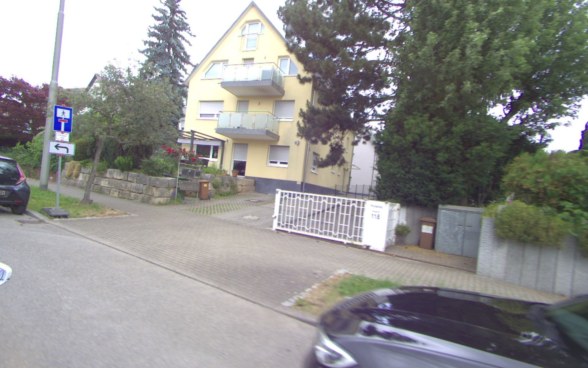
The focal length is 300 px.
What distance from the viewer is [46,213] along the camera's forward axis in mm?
8068

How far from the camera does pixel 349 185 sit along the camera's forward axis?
29995mm

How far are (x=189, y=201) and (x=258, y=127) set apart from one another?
5.97 metres

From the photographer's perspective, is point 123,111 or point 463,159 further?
point 123,111

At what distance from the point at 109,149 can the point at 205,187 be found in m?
5.20

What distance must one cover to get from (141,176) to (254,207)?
5.19 metres

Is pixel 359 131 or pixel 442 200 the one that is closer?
pixel 442 200

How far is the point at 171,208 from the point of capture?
12397mm

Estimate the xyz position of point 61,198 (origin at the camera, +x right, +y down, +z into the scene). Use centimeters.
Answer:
(-864, 22, 1117)

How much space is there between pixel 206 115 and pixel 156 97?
35.5ft

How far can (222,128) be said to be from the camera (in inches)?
726

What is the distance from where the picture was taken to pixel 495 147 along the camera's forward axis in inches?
287

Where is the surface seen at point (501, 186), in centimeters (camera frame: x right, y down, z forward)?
(588, -17, 862)

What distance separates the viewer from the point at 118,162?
14007mm

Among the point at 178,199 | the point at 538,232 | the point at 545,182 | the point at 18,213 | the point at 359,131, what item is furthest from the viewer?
the point at 178,199

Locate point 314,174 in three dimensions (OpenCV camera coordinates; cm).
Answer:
(129, -116, 2022)

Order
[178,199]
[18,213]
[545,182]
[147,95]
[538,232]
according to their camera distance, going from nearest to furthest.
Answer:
[538,232]
[545,182]
[18,213]
[147,95]
[178,199]

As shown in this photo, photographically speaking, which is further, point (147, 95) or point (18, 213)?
point (147, 95)

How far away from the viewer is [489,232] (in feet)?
21.6

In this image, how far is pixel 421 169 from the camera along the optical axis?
28.9ft

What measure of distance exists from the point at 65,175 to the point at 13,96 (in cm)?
920

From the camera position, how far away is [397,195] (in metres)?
9.38

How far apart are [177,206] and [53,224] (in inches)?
212
